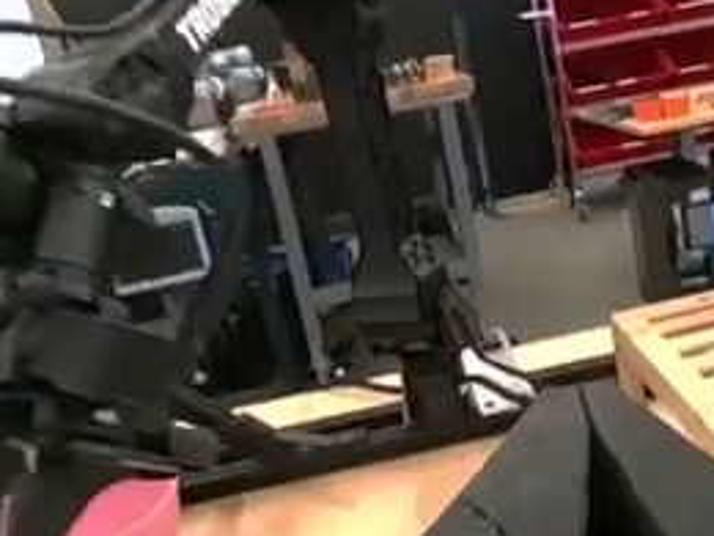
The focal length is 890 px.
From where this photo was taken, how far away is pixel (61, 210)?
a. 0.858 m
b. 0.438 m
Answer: b
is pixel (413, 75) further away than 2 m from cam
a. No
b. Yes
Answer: b
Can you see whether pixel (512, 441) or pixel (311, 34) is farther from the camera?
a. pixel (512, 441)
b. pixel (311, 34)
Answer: b
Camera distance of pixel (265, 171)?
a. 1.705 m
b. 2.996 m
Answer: b
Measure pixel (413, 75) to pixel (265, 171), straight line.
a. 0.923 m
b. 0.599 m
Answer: b
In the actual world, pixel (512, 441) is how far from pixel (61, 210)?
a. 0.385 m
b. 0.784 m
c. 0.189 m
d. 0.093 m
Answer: a
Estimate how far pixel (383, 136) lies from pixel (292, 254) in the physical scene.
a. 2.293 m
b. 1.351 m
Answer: a
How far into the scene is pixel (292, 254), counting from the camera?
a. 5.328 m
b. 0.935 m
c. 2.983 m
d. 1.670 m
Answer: c
